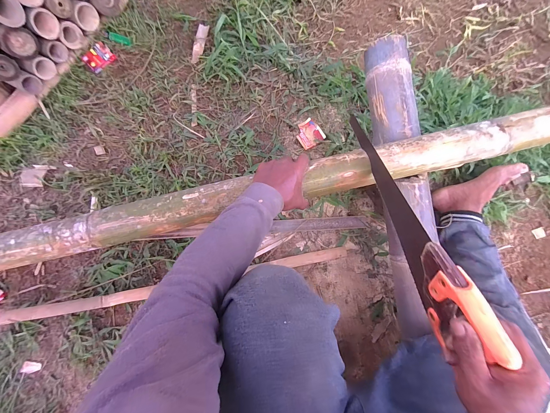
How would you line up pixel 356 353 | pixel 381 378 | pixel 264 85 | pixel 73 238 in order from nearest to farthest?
pixel 381 378, pixel 73 238, pixel 356 353, pixel 264 85

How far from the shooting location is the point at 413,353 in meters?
0.42

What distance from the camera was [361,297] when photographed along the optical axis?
61.6 cm

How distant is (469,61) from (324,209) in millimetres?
734

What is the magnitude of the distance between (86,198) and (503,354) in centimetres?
93.8

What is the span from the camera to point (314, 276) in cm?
63.3

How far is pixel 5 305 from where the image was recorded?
61.1cm

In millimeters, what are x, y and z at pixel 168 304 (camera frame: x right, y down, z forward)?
(-100, 92, 220)

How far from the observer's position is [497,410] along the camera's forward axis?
0.769ft

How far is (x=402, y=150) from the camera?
45.0cm

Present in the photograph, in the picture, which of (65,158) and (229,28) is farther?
(229,28)

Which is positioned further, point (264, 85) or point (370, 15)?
point (370, 15)

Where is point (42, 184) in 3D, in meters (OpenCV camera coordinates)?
(-0.704, -0.067, 0.707)

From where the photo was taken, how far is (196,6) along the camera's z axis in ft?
3.02

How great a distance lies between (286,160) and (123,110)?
0.67 metres

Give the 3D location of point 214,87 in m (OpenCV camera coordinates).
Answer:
(-0.208, -0.410, 0.802)

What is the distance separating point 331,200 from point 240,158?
0.30 m

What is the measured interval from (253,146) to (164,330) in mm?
594

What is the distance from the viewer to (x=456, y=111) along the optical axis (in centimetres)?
69.9

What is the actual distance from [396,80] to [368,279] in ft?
1.60

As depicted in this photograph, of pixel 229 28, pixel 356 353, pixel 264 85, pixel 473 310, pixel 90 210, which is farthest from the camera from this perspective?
pixel 229 28

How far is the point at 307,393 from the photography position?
21.9 cm
